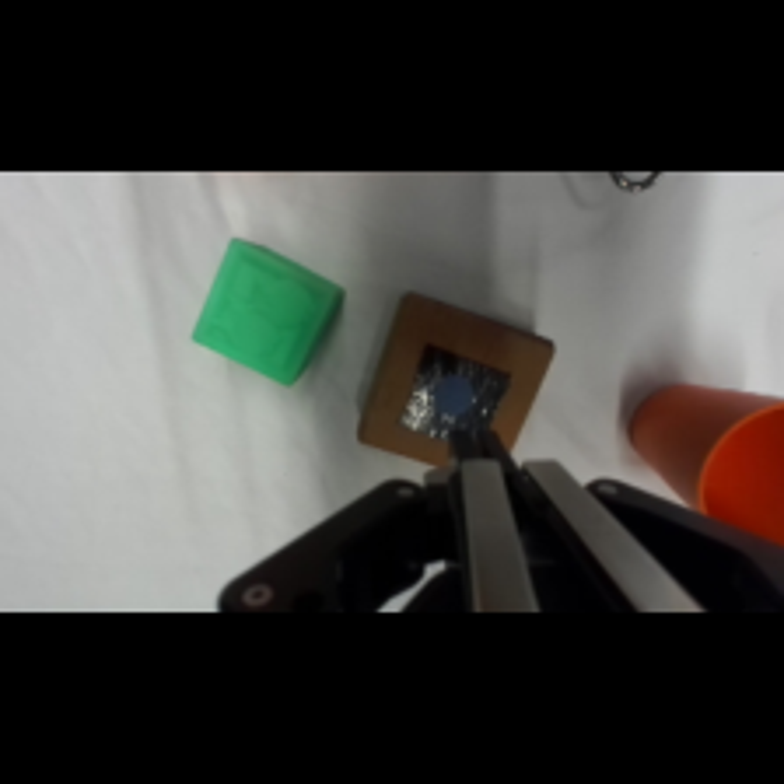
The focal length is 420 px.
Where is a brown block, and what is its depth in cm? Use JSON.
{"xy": [421, 323], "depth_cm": 22.8}
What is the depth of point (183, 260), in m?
0.255
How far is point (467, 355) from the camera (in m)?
0.233
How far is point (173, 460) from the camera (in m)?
0.287
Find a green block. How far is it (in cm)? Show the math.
Pixel: (264, 313)
Edges: (213, 287), (320, 338)
Size in the image = √((320 - 213)² + (338 - 287)²) = 119 px
Actual size ≈ 5.7 cm
Depth = focal length × actual size / size in the image = 420 × 5.7 / 119 = 20.1 cm
